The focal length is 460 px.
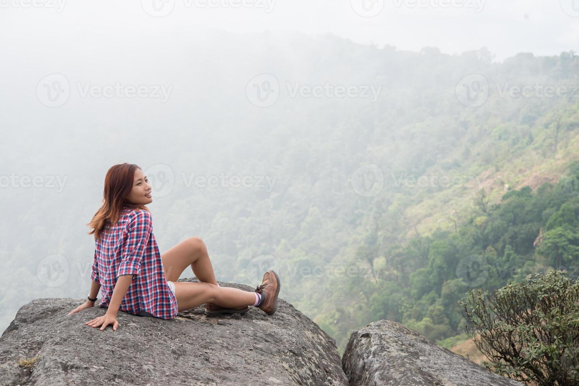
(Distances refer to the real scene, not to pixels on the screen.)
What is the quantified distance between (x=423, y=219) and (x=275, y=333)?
212 feet

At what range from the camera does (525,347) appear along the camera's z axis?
4211 mm

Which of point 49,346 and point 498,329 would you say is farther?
point 498,329

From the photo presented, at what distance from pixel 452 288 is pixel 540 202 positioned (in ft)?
36.0

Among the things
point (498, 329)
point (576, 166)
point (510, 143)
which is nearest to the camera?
point (498, 329)

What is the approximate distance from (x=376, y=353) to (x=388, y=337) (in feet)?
0.88

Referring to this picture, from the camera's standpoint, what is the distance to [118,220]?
310cm

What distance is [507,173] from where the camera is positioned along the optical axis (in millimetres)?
63250

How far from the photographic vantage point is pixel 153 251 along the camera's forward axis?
124 inches

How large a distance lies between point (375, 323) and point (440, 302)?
3846 cm

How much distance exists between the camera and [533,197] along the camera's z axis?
138 feet

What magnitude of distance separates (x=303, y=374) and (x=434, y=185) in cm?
7950

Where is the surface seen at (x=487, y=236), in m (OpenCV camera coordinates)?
(18.89, 4.19, 44.00)

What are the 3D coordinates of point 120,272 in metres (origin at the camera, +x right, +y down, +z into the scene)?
(-1.07, 0.51, 2.94)

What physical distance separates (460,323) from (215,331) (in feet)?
122

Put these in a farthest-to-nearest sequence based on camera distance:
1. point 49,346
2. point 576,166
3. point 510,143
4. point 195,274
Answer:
point 510,143, point 576,166, point 195,274, point 49,346

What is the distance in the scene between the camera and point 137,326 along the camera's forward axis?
2.96 metres

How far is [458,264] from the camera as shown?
42.6 meters

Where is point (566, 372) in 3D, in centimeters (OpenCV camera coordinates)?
(235, 152, 392)

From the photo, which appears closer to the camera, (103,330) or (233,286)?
(103,330)

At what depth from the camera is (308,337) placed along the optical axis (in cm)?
389

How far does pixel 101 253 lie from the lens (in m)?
3.20

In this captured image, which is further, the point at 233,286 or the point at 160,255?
the point at 233,286
